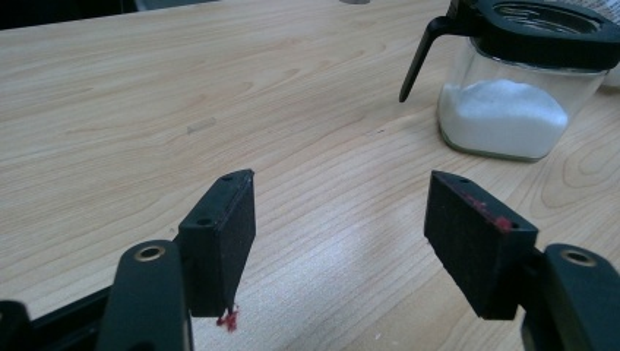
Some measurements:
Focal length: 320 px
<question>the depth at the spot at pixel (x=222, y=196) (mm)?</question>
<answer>84</answer>
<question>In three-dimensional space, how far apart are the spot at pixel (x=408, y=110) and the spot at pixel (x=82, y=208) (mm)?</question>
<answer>232</answer>
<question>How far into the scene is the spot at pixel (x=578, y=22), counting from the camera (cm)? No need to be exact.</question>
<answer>19</answer>
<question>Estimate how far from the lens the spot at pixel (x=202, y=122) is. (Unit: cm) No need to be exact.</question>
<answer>23</answer>
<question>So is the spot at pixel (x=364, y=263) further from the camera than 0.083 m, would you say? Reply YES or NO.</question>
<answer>YES</answer>
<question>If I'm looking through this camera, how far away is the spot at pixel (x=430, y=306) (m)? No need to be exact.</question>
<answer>0.14</answer>
